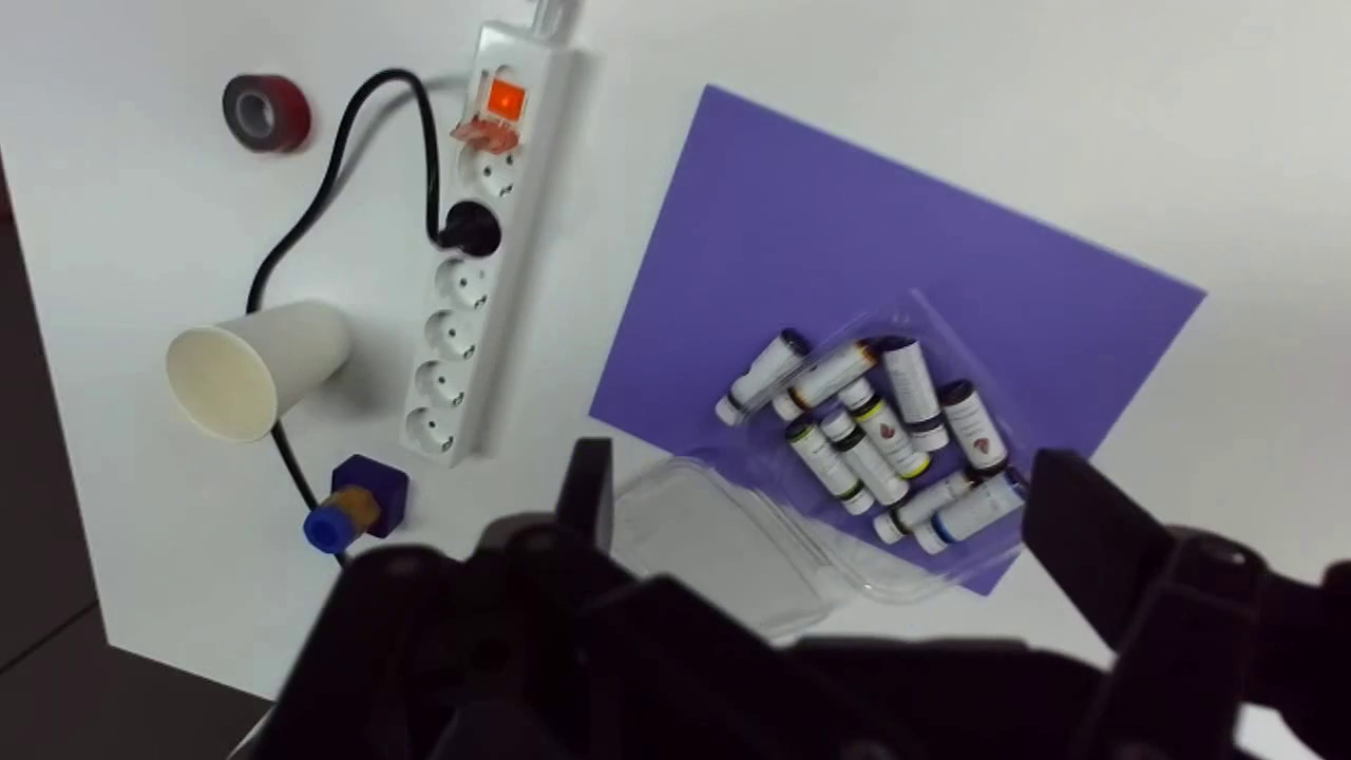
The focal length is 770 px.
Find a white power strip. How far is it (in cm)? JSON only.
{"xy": [522, 64], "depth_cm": 46.8}
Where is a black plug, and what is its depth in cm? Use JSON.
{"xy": [471, 233], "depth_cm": 49.6}
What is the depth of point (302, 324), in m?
0.57
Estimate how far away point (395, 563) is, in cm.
10.6
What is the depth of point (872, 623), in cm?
61.2
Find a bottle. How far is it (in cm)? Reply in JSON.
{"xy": [866, 402], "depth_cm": 51.5}
